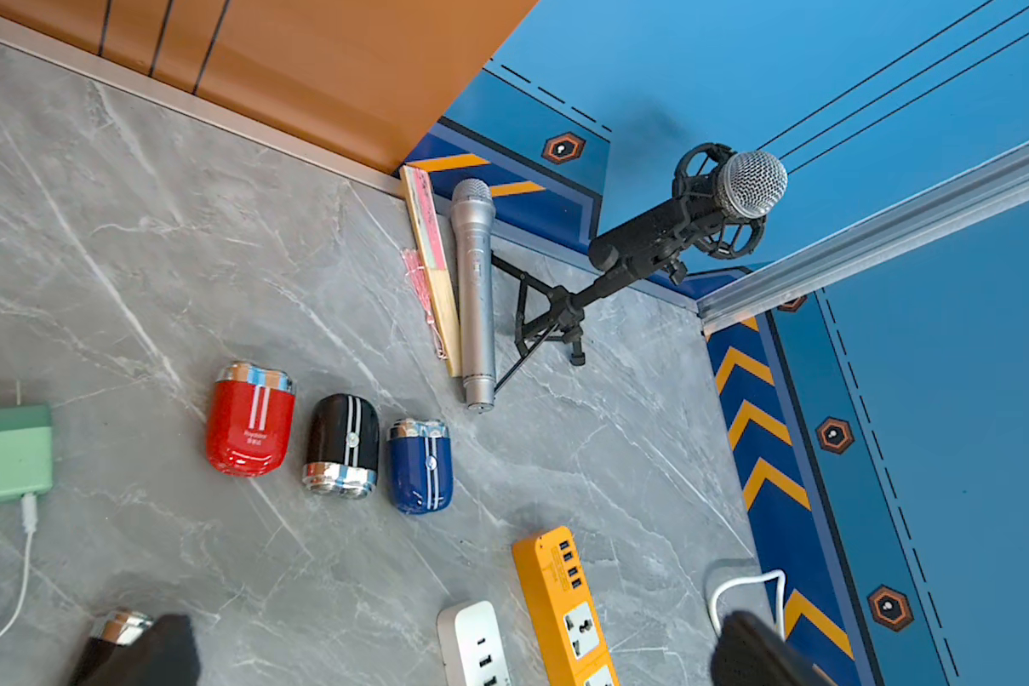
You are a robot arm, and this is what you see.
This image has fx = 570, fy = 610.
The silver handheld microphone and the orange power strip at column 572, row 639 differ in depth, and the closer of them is the orange power strip.
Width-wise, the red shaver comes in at 5.4 cm.
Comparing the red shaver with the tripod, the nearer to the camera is the red shaver.
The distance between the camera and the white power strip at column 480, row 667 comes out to 43.0 cm.
